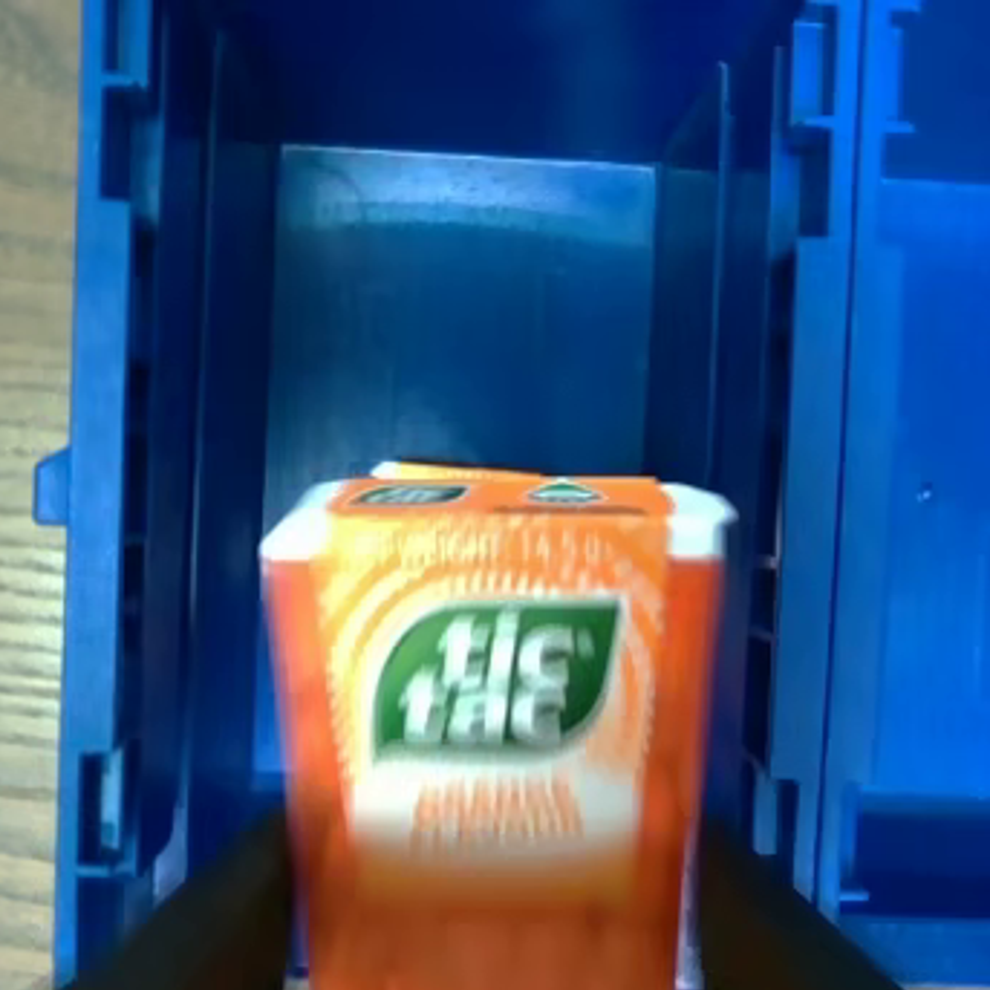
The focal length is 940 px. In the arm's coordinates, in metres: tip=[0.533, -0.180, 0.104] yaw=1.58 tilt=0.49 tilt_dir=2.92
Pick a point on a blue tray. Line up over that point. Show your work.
Blue tray: at (927, 275)
Where the gripper would land: (475, 868)
Error right in the picture ≈ 0.104 m
Error up in the picture ≈ 0.092 m
Picture right, in the arm's axes = (cos(yaw), sin(yaw)) = (cos(1.58), sin(1.58)) = (-0.009, 1.000)
Picture up, in the arm's axes = (-sin(yaw), cos(yaw)) = (-1.000, -0.009)
Move = error right * picture right + error up * picture up = 0.104 * (-0.009, 1.000) + 0.092 * (-1.000, -0.009) = (-0.093, 0.103) m
New position = tip + move = (0.533, -0.180) + (-0.093, 0.103) = (0.440, -0.077) m
Distance to move = sqrt((-0.093)^2 + 0.103^2) = 0.139 m
Already lined up (within 0.02 m)? 0.139 >= 0.02, so no
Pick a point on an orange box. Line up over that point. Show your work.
Orange box: at (489, 604)
Where the gripper would land: (475, 868)
Error right in the picture ≈ 0.000 m
Error up in the picture ≈ 0.029 m
Picture right, in the arm's axes = (cos(yaw), sin(yaw)) = (cos(1.58), sin(1.58)) = (-0.009, 1.000)
Picture up, in the arm's axes = (-sin(yaw), cos(yaw)) = (-1.000, -0.009)
Move = error right * picture right + error up * picture up = 0.000 * (-0.009, 1.000) + 0.029 * (-1.000, -0.009) = (-0.029, 0.000) m
New position = tip + move = (0.533, -0.180) + (-0.029, 0.000) = (0.504, -0.180) m
Distance to move = sqrt((-0.029)^2 + 0.000^2) = 0.029 m
Already lined up (within 0.02 m)? 0.029 >= 0.02, so no
